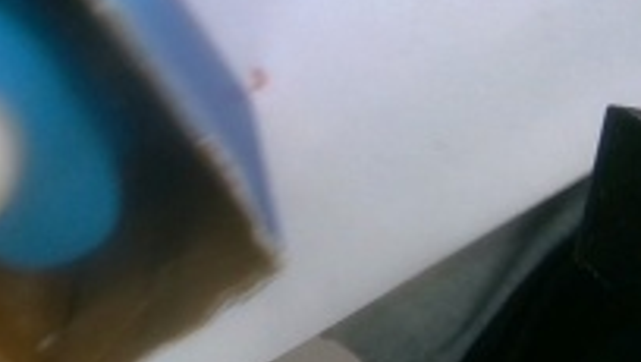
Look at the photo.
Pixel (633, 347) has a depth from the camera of 46.9 centimeters.
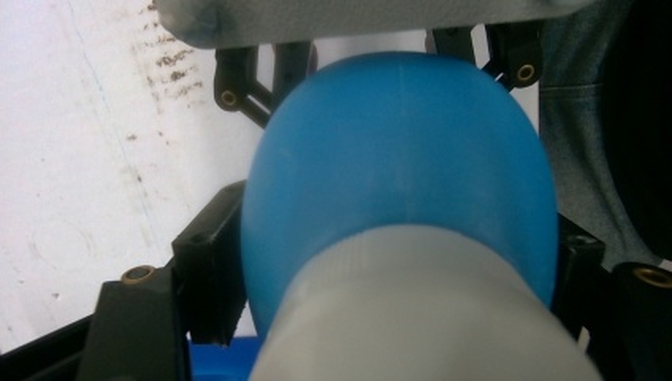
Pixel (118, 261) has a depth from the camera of 29.0 centimeters.
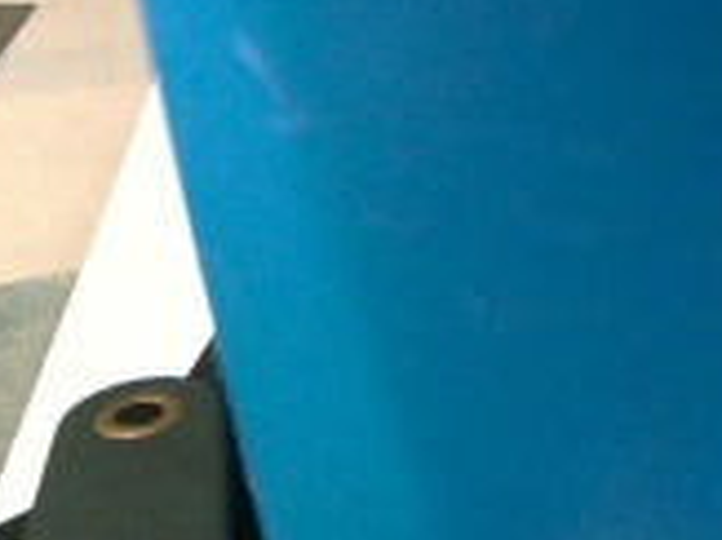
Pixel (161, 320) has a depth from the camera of 23.7 centimeters.
